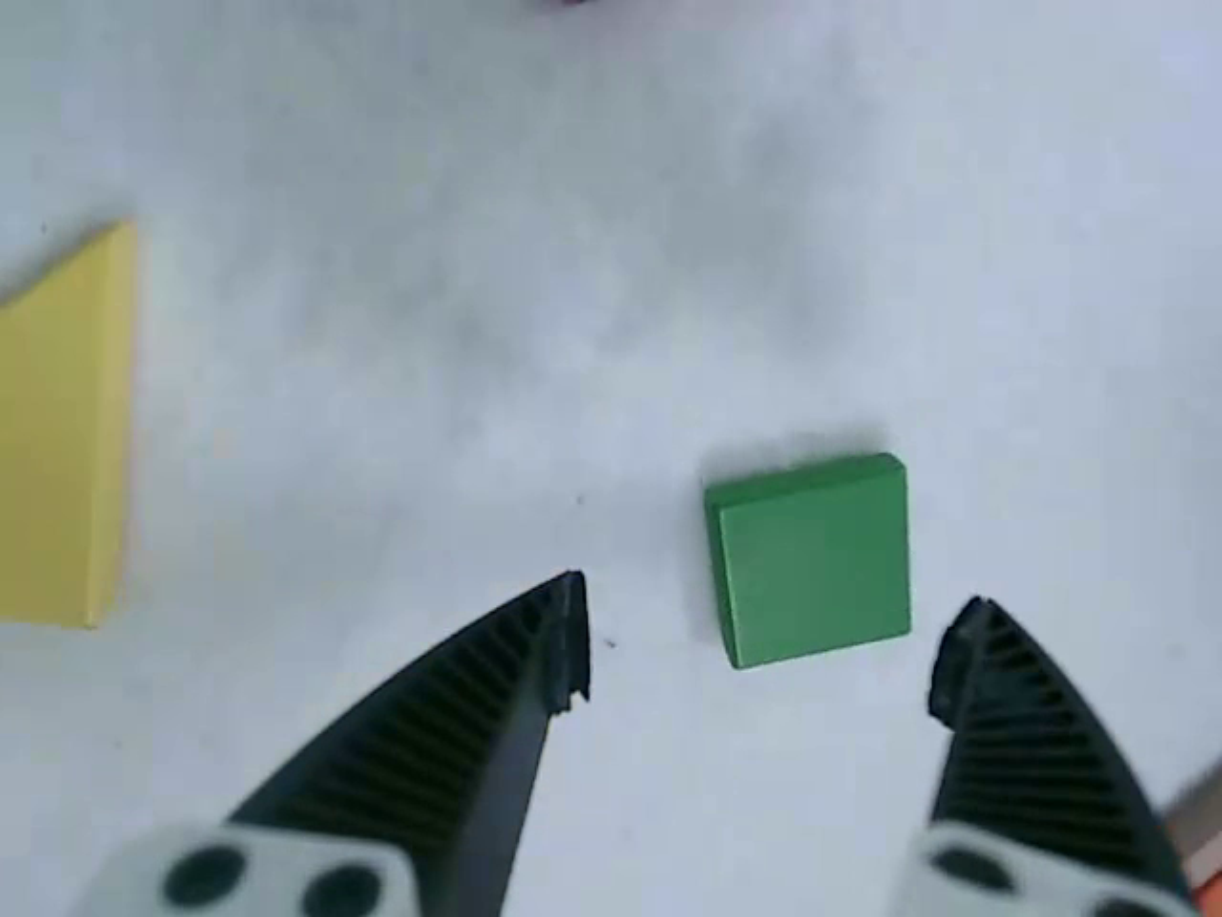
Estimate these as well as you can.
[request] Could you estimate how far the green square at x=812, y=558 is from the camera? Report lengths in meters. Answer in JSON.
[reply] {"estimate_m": 0.174}
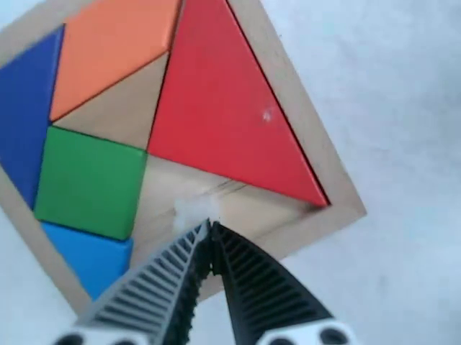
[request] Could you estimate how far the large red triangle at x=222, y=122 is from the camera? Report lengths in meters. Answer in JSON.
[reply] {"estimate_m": 0.110}
